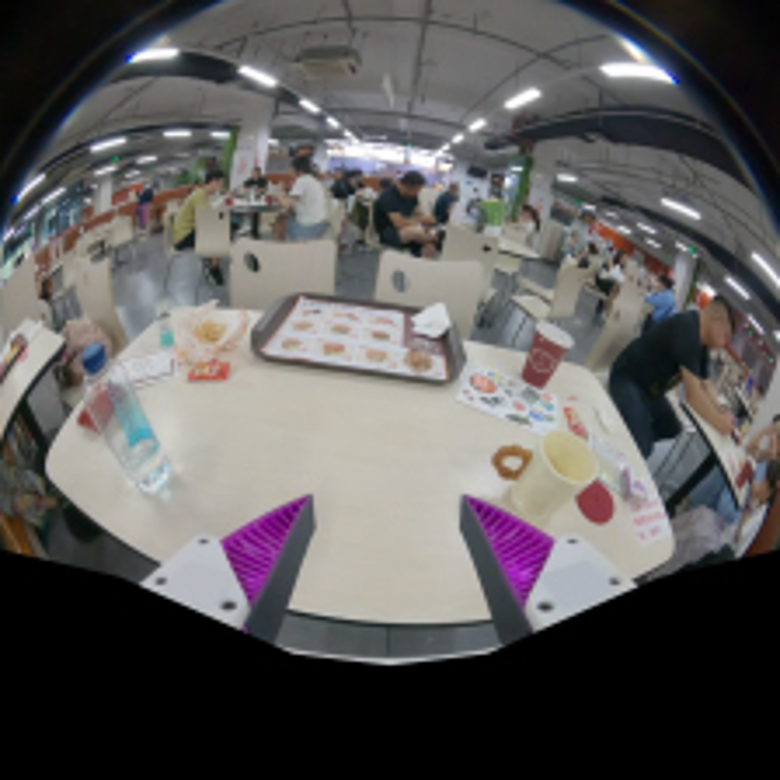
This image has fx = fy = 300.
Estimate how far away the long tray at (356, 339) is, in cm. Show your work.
Actual size ≈ 41.9 cm
Opposite edges: (257, 322), (461, 350)
Size in the image = √((461 - 257)² + (350 - 322)²) = 206 px
Distance = focal length · actual size / size in the image = 300 · 41.9 / 206 = 61.0 cm
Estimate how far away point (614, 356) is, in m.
1.350
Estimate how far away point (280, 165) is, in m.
5.271
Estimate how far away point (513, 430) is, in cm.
49.4
